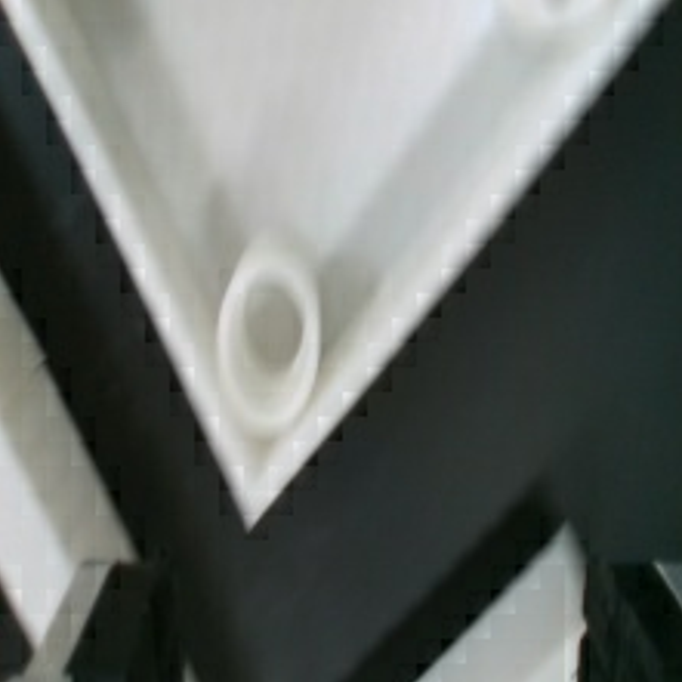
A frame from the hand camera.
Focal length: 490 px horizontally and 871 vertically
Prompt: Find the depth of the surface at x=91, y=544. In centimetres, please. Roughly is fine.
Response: 17 centimetres or so.

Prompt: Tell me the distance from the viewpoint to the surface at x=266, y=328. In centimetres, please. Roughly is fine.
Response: 18 centimetres, roughly.

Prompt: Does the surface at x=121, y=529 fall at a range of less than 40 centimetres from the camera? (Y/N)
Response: Y

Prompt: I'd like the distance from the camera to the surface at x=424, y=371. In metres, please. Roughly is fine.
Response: Looks like 0.19 metres.

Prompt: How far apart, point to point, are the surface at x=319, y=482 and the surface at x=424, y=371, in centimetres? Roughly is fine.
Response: Somewhere around 5 centimetres.

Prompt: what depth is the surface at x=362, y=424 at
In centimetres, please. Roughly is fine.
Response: It's 19 centimetres away.

